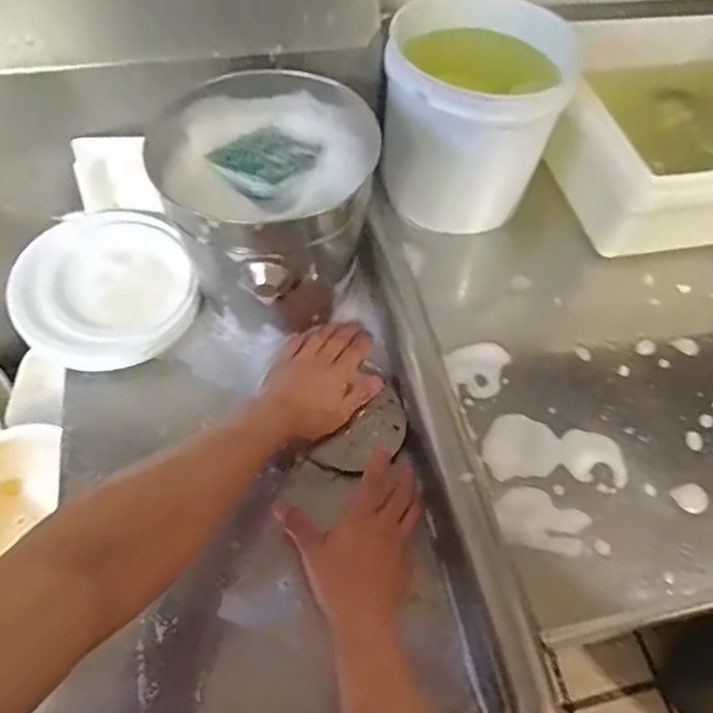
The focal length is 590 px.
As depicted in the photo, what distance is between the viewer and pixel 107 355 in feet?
1.979

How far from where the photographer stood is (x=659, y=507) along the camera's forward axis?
525 mm

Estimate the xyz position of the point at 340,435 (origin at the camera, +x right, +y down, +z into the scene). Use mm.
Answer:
(-16, 77, 575)

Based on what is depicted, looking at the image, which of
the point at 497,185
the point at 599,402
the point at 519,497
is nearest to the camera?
the point at 519,497

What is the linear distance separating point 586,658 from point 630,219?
998mm

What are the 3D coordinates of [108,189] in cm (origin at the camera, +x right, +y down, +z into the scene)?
(-28.7, -19.3, 67.9)

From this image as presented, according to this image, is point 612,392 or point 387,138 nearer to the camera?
point 612,392

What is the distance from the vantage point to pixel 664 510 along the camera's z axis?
20.63 inches

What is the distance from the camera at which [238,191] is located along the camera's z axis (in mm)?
531

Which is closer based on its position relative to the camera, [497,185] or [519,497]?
[519,497]

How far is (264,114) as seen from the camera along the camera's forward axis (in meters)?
0.587

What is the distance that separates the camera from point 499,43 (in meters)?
0.596

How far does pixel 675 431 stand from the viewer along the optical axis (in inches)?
22.24

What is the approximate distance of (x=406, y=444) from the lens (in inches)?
22.45

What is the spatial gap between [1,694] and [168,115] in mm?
472

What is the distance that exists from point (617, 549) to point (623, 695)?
2.877 feet

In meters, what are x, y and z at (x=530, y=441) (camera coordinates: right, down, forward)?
(0.163, 0.080, 0.553)

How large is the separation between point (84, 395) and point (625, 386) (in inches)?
21.51

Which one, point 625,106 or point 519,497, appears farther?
point 625,106

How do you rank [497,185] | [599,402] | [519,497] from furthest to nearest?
[497,185] → [599,402] → [519,497]

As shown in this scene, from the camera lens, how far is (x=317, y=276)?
0.582 m

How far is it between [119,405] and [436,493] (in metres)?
0.327

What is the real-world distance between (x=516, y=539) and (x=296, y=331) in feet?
0.975
